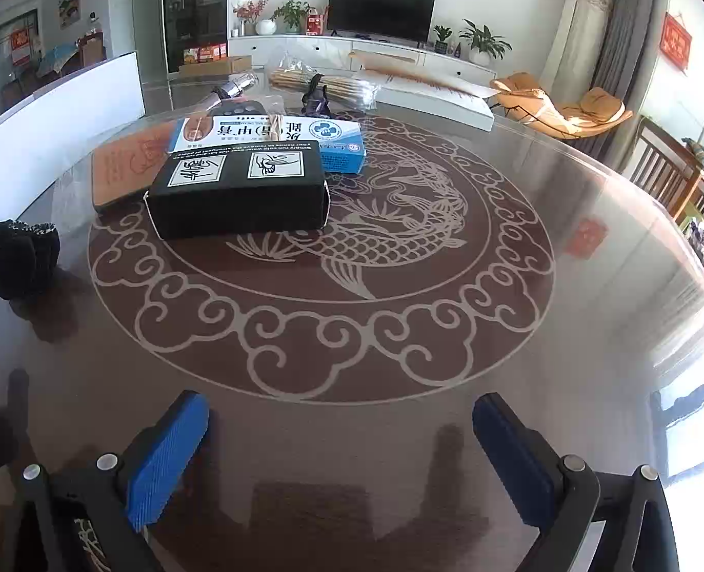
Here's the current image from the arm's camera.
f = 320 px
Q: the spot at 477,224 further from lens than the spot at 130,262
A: yes
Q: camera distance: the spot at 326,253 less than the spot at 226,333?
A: no
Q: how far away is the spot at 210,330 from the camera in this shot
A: roughly 13.2 cm
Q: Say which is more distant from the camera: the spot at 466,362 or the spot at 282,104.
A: the spot at 282,104
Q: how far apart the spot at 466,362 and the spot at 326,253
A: roughly 9.3 cm
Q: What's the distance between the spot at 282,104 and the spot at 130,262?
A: roughly 20.7 cm
